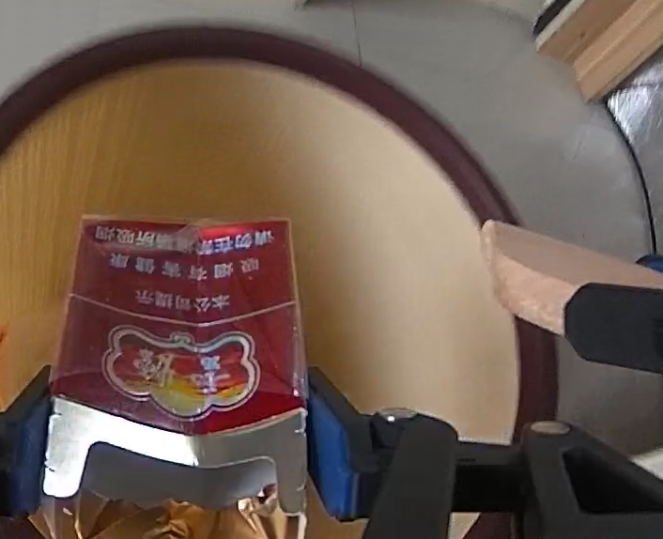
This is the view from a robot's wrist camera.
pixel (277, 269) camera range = 15.5 cm.
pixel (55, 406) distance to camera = 12.3 cm.
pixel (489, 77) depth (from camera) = 115.7 cm.
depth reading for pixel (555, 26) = 120.1 cm.
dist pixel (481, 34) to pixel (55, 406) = 120.6 cm.
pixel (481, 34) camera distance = 119.6 cm.
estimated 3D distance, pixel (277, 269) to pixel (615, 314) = 7.6 cm.
